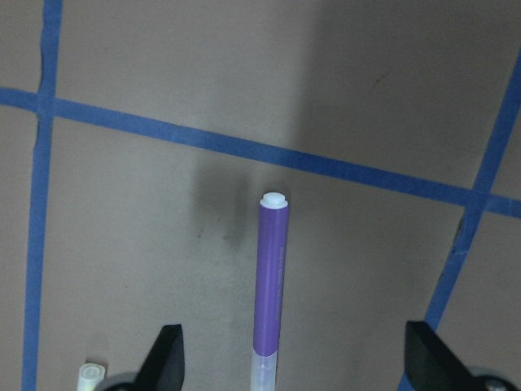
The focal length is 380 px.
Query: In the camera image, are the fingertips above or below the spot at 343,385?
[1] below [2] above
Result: 2
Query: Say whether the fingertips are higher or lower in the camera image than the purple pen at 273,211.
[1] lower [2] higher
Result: 1
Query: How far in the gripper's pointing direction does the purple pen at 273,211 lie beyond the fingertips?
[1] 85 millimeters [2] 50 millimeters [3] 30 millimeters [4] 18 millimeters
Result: 2
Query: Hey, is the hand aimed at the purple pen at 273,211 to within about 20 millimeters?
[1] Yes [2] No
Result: 2
